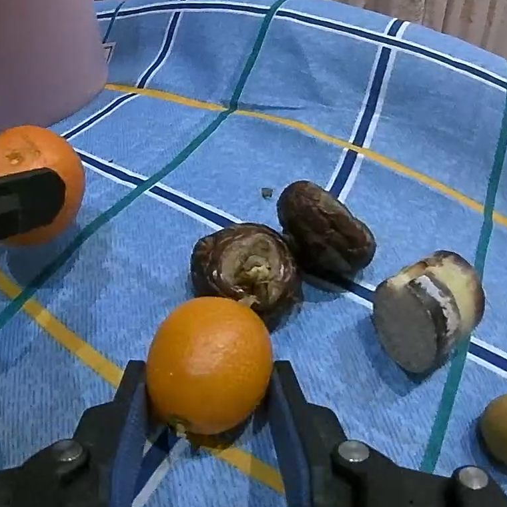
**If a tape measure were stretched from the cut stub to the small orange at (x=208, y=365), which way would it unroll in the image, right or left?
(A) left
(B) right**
A

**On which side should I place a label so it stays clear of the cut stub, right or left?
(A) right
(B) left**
B

